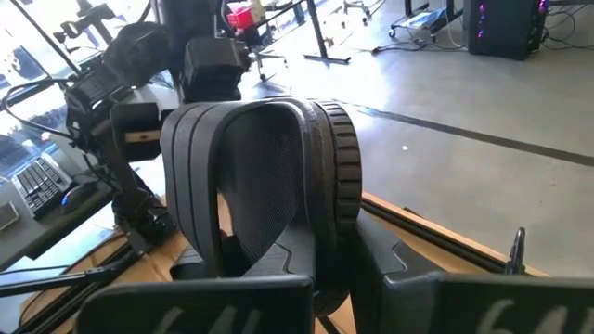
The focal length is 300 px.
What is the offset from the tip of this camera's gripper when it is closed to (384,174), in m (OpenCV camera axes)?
(0.539, 0.030, 1.902)

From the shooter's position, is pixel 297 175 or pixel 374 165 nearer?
pixel 297 175

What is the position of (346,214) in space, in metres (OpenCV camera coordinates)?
(0.013, 0.014, 0.089)

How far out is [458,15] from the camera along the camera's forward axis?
3.360 metres

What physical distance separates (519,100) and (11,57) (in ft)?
12.700

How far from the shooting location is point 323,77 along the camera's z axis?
3.382 m

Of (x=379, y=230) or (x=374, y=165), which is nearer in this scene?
(x=379, y=230)

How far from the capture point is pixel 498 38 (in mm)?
2594

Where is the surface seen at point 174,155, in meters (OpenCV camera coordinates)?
(-0.062, -0.006, 0.145)

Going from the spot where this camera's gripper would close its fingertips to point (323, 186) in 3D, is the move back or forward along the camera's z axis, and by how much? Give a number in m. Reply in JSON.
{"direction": "back", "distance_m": 0.022}

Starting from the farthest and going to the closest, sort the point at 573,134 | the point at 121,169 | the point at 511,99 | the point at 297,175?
the point at 511,99
the point at 573,134
the point at 121,169
the point at 297,175

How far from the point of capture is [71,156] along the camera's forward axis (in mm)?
1077

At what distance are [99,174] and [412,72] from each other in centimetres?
283.2

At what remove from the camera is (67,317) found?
711 millimetres

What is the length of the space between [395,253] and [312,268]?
0.021 meters

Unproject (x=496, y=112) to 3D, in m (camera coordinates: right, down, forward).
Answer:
(1.377, -0.391, 2.121)

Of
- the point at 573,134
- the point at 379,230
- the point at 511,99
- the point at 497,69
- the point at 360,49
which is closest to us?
the point at 379,230

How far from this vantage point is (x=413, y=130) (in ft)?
7.380

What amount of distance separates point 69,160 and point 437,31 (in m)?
3.567

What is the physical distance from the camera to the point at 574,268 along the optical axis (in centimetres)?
126.4

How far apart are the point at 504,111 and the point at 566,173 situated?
2.140 ft

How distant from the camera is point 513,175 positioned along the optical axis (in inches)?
66.71

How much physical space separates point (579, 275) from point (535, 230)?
0.792 ft

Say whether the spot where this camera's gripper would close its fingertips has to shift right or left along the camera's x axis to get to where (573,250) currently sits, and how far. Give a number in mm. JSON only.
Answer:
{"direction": "right", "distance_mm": 1191}

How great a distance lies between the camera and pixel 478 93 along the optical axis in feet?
7.715

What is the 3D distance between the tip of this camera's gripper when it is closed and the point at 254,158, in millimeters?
43
